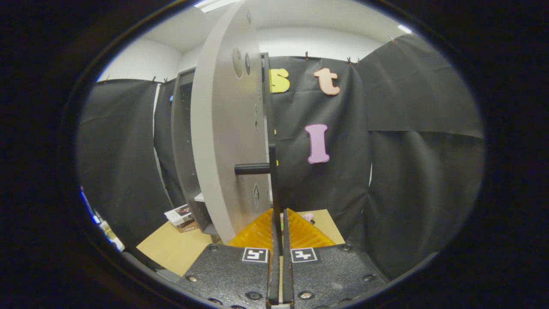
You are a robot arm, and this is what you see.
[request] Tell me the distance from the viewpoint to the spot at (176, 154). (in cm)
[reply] Roughly 37.1cm.
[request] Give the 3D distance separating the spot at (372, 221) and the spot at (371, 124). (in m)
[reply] Roughly 0.773m.
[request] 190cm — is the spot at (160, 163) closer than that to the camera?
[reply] Yes.
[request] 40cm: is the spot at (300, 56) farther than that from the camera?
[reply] Yes.
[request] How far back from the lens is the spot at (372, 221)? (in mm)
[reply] Roughly 743mm.
